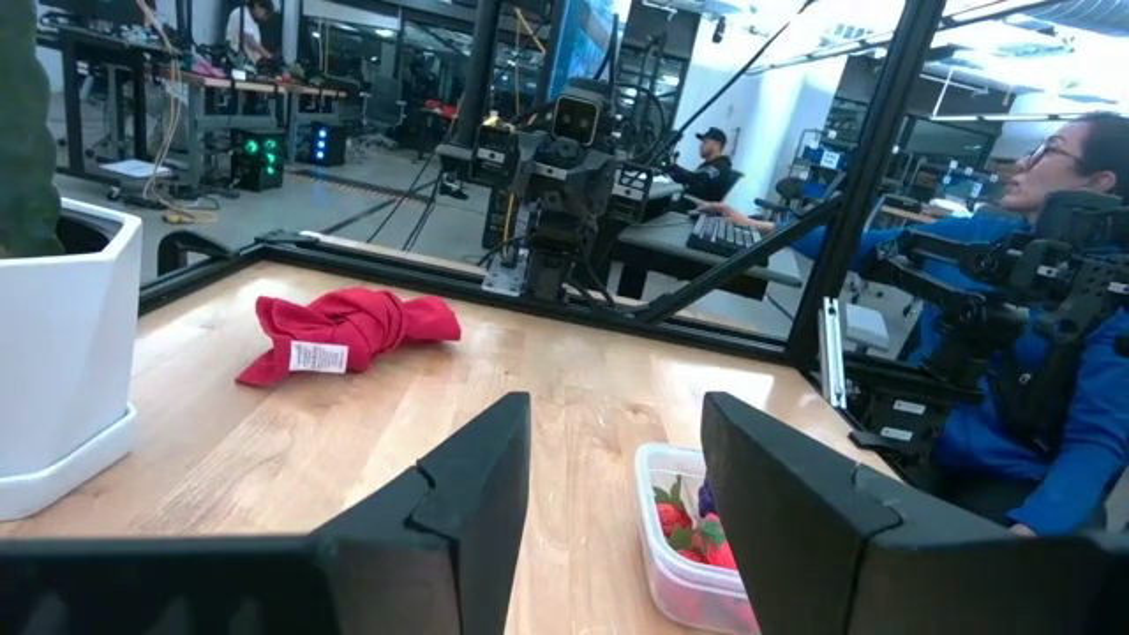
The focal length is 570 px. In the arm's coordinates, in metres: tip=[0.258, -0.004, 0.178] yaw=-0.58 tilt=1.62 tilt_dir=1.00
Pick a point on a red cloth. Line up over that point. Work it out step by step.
Red cloth: at (358, 318)
Spot straight below the gripper: below the image
Error right in the image ≈ -0.175 m
Error up in the image ≈ 0.387 m
Image right, in the arm's axes = (cos(yaw), sin(yaw)) = (cos(-0.58), sin(-0.58)) = (0.836, -0.548)
Image up, in the arm's axes = (-sin(yaw), cos(yaw)) = (0.548, 0.836)
Move = error right × image right + error up × image up = -0.175 × (0.836, -0.548) + 0.387 × (0.548, 0.836) = (0.066, 0.419) m
New position = tip + move = (0.258, -0.004) + (0.066, 0.419) = (0.324, 0.415) m
Length of the move = √(0.066² + 0.419²) = 0.424 m
Lined up before the move (within 0.02 m)? 0.424 ≥ 0.02, so no
